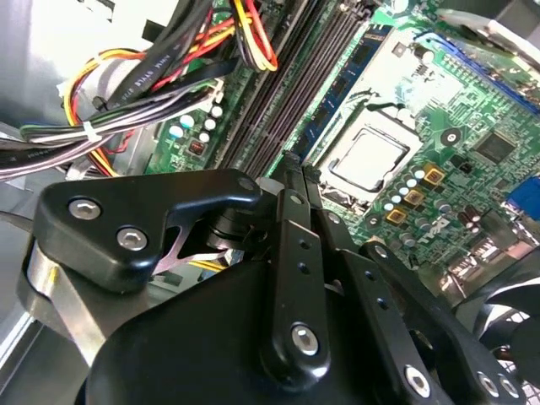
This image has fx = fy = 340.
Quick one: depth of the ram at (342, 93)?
7.3 in
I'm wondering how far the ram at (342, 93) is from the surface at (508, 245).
5.7 in
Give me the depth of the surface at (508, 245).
8.3 in
